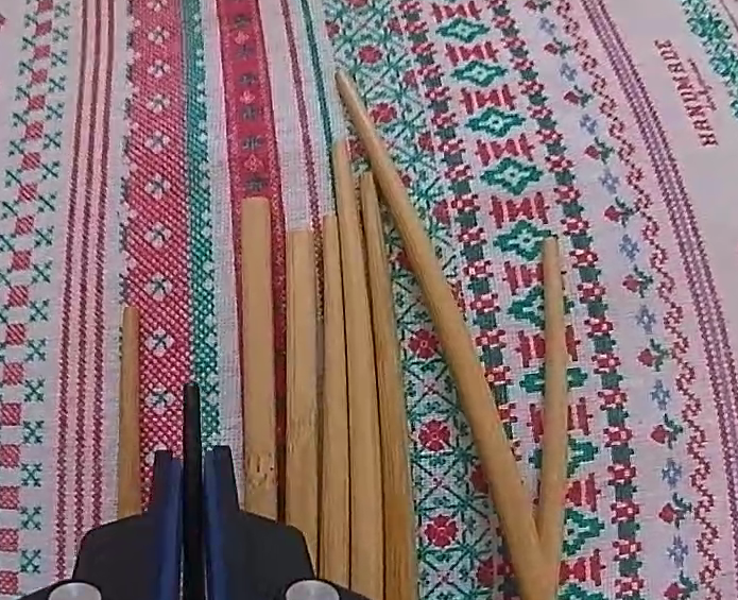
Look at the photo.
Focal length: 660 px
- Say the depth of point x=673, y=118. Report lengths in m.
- 0.178 meters.
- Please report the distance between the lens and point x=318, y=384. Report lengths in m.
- 0.153 meters.
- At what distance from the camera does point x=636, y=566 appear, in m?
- 0.138 meters.
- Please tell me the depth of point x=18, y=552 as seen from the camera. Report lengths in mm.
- 137 millimeters.
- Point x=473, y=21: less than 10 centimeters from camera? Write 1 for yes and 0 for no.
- 0
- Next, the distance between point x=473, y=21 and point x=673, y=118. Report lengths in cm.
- 6.8 centimeters.
